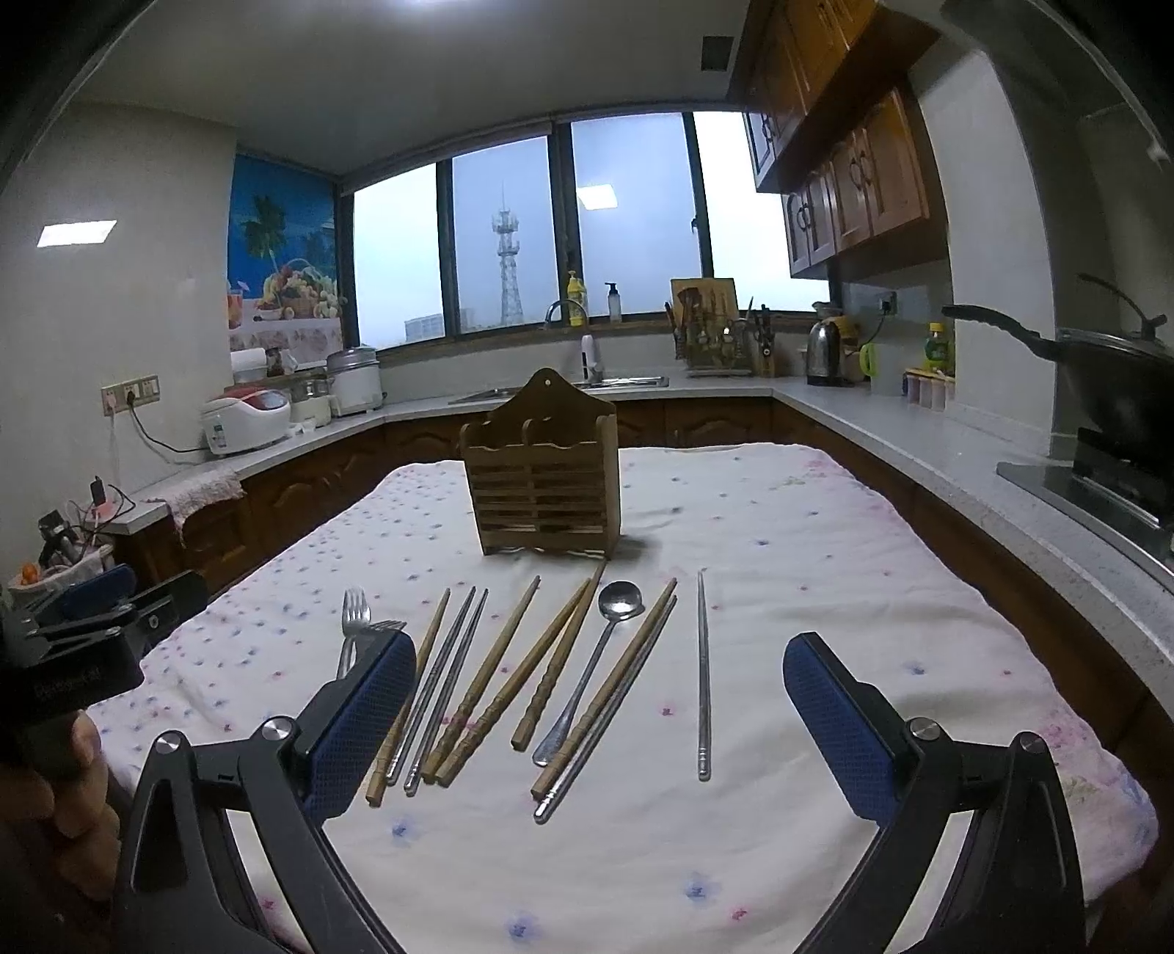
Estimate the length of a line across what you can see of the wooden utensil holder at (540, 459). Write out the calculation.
Physical size ≈ 18.8 cm
Opposite edges: (538, 371), (541, 548)
Apparent size = √((541 - 538)² + (548 - 371)²) = 177 px
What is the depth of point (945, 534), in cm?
42.7
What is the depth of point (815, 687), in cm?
8.6
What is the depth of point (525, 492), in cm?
44.3
